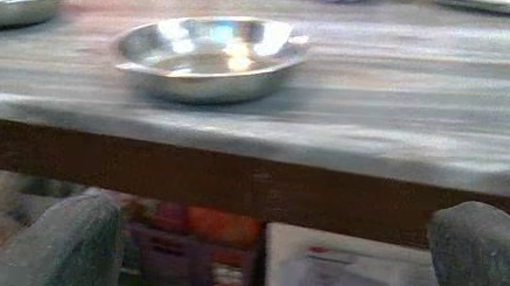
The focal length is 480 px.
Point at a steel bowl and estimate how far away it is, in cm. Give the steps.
Location: (210, 54)
Edges: (116, 60), (305, 60)
Span in the image = 305 − 116 = 189 px
Real span ≈ 14.3 cm
Distance from the camera = focal length × real span / span in the image = 480 × 14.3 / 189 = 36.3 cm
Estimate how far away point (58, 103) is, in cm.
34.1
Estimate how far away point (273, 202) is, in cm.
33.0
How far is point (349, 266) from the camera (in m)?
0.849
